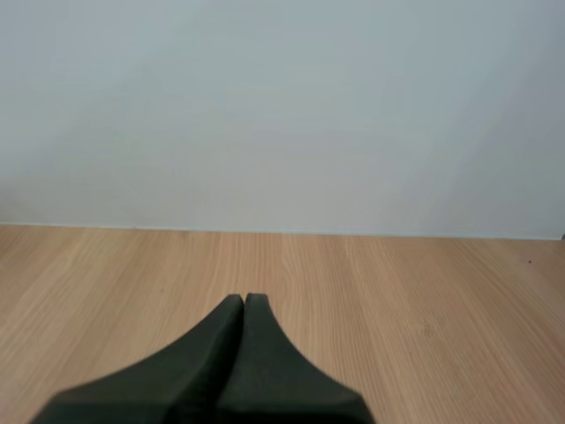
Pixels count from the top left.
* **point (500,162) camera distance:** 16.9 in
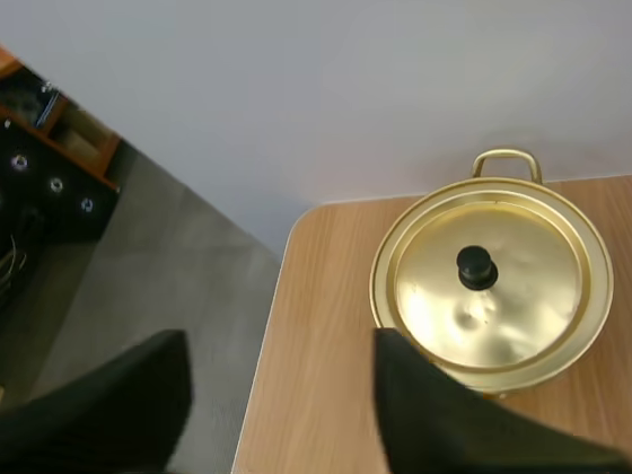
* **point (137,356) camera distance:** 3.7 in
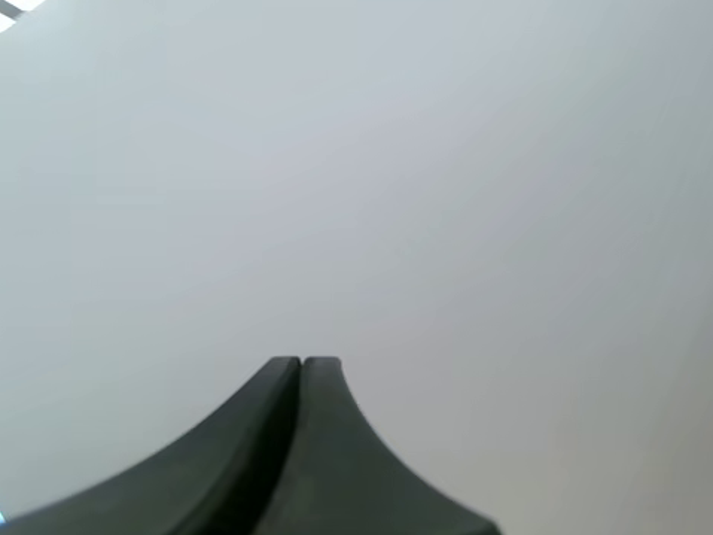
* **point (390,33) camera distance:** 19.2 in
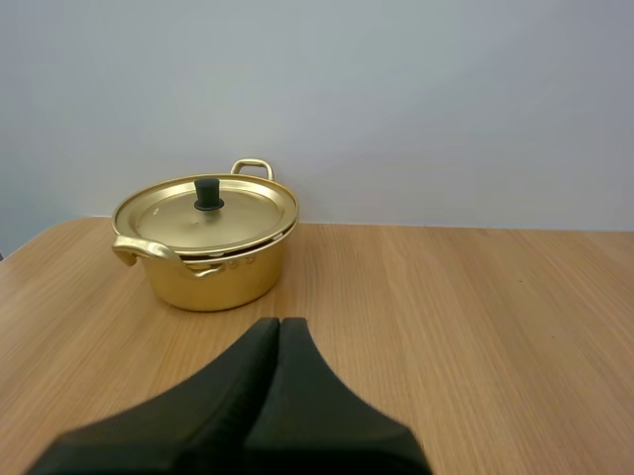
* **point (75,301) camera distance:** 14.0 in
